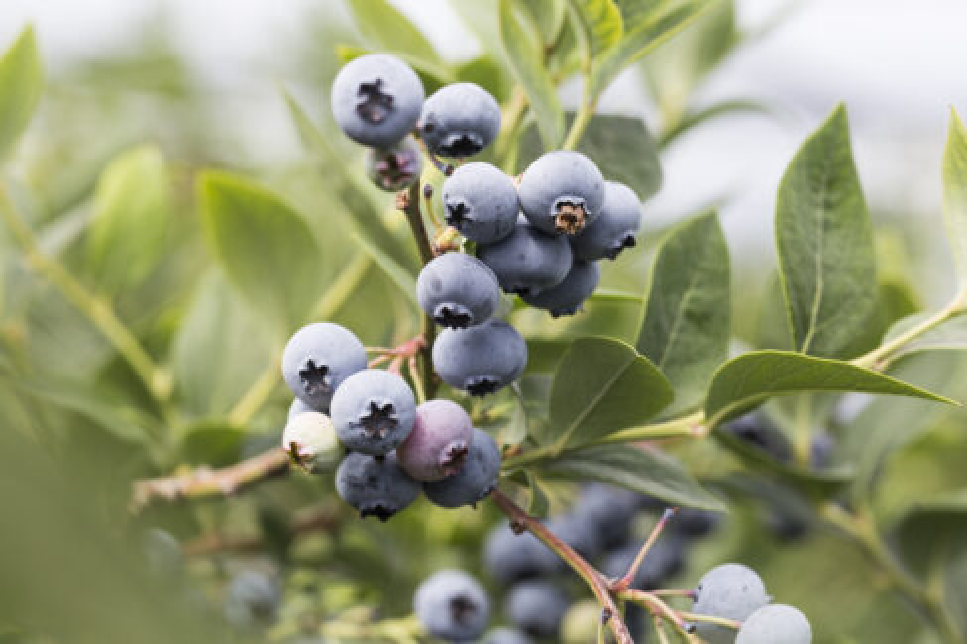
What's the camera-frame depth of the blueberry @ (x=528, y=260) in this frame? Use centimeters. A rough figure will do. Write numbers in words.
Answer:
Twenty-five centimetres
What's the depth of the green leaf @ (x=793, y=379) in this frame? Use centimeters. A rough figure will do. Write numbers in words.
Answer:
Twenty-eight centimetres
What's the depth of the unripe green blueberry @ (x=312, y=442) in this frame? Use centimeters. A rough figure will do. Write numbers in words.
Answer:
Twenty-six centimetres
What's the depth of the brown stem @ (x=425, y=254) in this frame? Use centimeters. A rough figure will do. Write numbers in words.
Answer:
Twenty-six centimetres
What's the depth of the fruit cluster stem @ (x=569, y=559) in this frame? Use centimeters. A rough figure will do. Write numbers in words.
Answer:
Twenty-seven centimetres
